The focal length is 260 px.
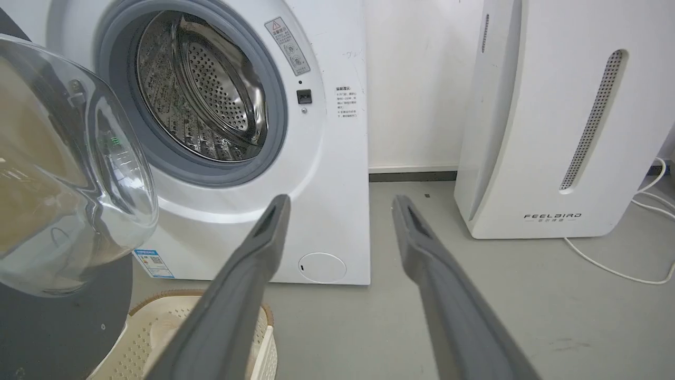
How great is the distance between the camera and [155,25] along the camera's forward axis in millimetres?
431

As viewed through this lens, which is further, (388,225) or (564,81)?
(388,225)

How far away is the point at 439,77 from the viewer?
32.08 inches

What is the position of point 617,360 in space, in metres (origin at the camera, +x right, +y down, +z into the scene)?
(0.539, 0.331, 0.453)

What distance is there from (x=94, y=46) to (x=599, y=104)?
3.016ft

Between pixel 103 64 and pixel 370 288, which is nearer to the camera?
pixel 103 64

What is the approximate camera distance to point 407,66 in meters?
0.807

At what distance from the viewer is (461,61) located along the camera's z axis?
0.782 metres

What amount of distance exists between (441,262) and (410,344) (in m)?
0.564

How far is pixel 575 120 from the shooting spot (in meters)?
0.510

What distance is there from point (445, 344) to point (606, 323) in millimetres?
750

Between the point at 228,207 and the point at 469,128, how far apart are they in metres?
0.656

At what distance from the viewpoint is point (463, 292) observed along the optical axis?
70mm

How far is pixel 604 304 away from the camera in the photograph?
1.800ft

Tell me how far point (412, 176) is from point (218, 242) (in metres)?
0.731

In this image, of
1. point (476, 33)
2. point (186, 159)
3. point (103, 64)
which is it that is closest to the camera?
point (103, 64)

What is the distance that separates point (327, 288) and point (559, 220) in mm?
637

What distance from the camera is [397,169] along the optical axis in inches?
39.65

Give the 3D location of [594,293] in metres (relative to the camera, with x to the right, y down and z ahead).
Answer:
(0.603, 0.247, 0.573)

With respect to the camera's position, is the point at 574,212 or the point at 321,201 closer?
the point at 321,201

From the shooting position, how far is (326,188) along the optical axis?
0.482 m

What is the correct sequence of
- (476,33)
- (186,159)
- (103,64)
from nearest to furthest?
1. (103,64)
2. (186,159)
3. (476,33)

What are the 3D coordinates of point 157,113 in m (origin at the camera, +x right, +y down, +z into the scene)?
(-0.393, -0.162, 0.569)
